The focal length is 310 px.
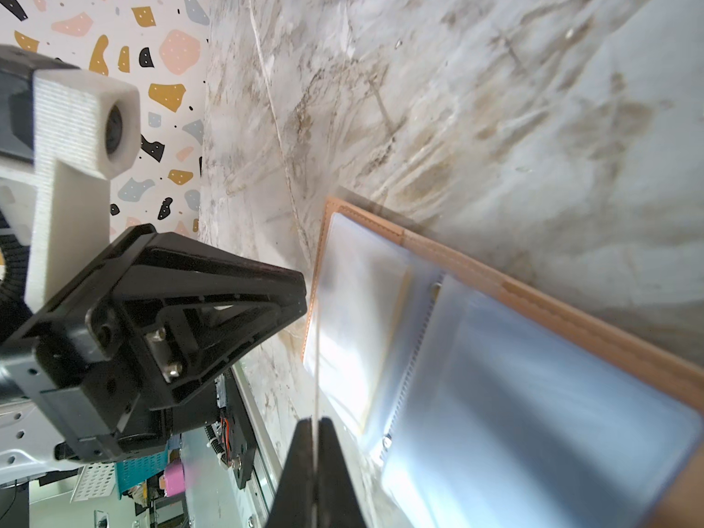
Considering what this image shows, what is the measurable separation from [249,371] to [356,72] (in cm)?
26.8

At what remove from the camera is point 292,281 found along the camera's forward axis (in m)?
0.144

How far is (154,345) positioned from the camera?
0.409 feet

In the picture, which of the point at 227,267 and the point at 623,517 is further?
the point at 227,267

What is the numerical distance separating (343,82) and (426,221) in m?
0.093

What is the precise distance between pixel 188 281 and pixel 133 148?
5.6cm

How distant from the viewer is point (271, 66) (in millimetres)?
246

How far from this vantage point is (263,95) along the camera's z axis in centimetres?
25.9

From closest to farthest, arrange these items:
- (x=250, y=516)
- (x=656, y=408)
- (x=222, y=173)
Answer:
(x=656, y=408) < (x=250, y=516) < (x=222, y=173)

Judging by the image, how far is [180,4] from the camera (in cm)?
43.0

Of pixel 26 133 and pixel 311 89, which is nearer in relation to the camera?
pixel 26 133

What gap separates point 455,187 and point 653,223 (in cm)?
5.3

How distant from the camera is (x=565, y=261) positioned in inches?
3.67

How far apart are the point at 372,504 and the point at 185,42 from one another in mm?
589

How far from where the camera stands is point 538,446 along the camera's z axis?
0.310ft

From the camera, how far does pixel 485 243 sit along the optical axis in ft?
0.364

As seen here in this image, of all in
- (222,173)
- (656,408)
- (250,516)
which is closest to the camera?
(656,408)

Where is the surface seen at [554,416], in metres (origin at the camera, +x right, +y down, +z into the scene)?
(0.054, 0.038, 0.092)

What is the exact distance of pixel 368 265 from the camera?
14.9 cm

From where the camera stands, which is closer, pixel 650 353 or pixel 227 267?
pixel 650 353

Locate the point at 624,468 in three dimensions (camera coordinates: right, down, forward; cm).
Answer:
(6.2, 4.4, 8.1)

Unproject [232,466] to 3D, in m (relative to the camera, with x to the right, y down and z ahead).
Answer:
(-0.129, 0.202, 0.322)

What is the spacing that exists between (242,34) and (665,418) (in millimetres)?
375
